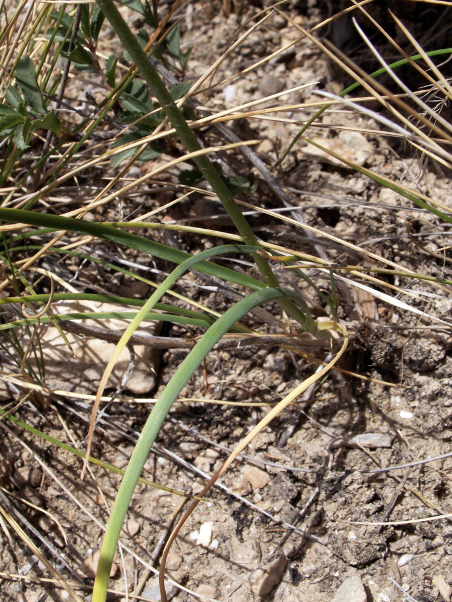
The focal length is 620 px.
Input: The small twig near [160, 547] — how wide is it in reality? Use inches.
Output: 0.1 inches
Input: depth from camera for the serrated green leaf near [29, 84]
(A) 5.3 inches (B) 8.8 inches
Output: (B)
